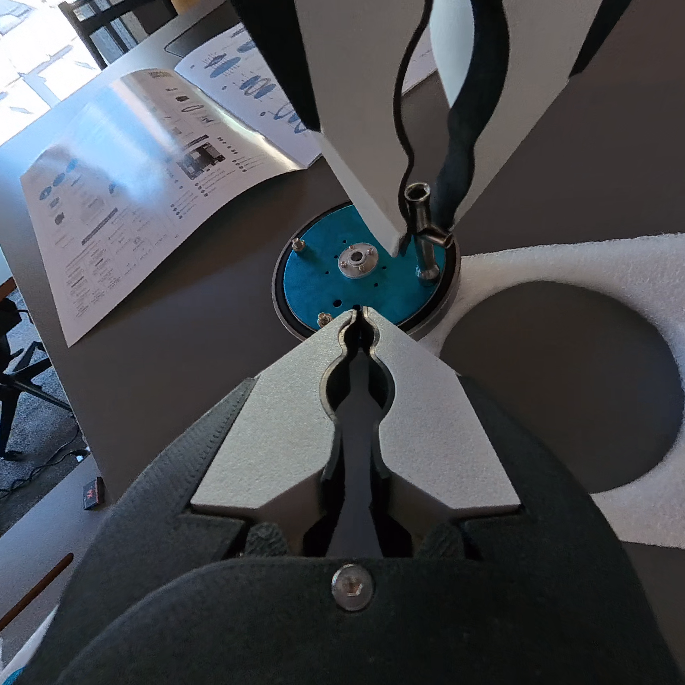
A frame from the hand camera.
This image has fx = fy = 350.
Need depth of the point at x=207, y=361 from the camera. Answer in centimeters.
Its depth is about 20.4 cm.
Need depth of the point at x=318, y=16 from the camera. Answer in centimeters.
Its depth is about 6.6 cm.
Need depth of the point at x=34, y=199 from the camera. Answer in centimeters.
Its depth is about 35.6 cm.
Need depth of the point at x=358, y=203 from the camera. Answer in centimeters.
Its depth is about 11.0 cm.
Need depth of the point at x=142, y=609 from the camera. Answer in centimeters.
Its depth is about 5.0 cm.
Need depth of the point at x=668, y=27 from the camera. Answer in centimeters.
Its depth is about 21.1 cm.
